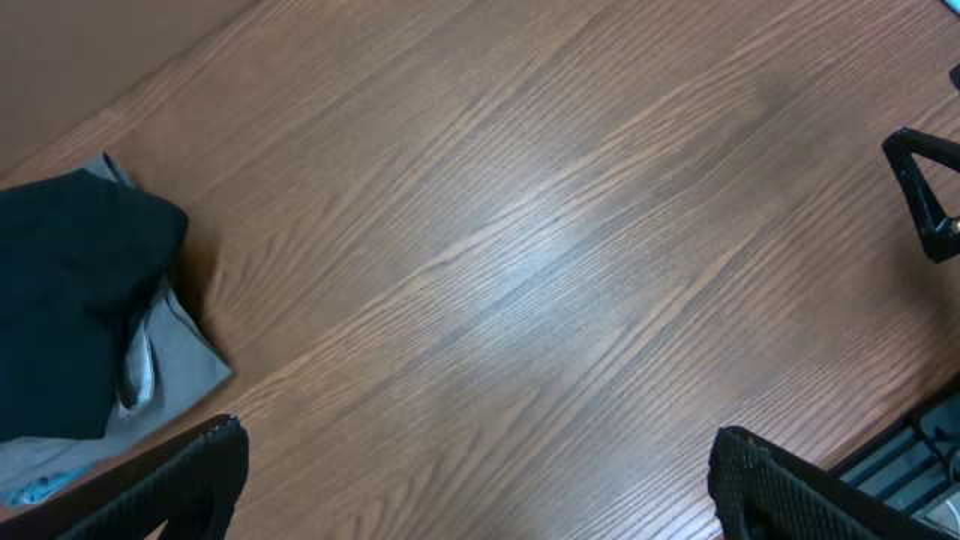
Advance the TCP 0.1 m along its approach direction: would it remain short of the clothes seen at (x=68, y=300)? Answer: Yes.
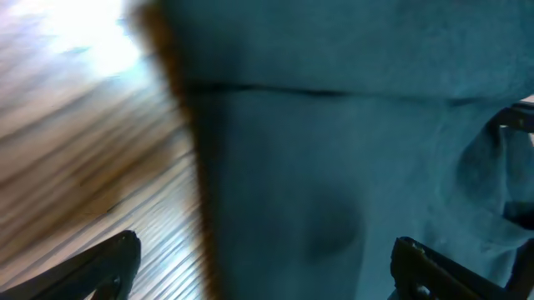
Advance the TCP 0.17 m along its approach direction: would it remain short of the dark fabric seen at (x=334, y=125)? Answer: No.
